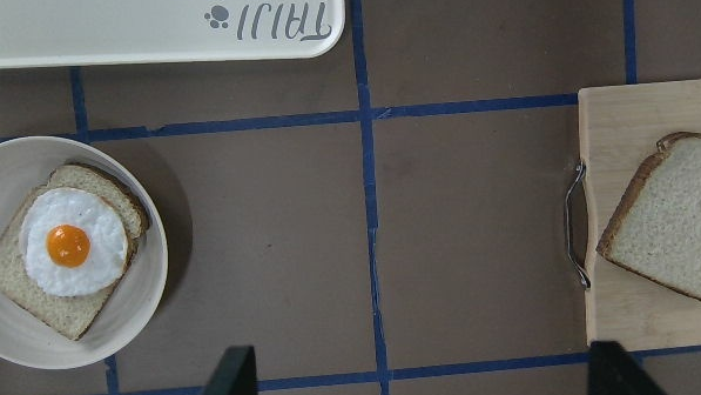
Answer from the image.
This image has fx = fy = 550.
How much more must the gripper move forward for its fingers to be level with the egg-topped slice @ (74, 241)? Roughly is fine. about 29 centimetres
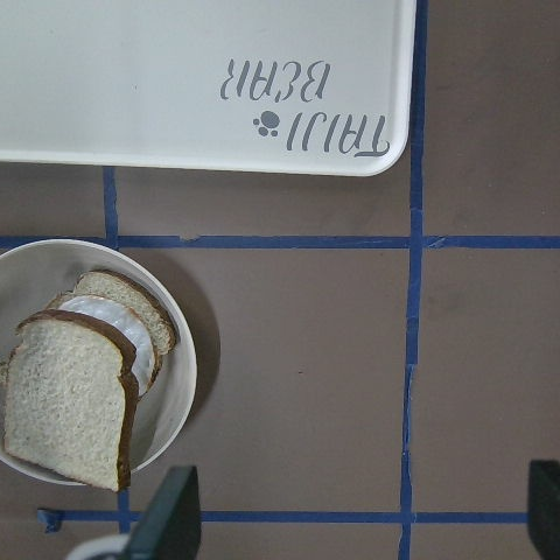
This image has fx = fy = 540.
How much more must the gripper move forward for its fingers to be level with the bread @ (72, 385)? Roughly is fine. about 24 centimetres
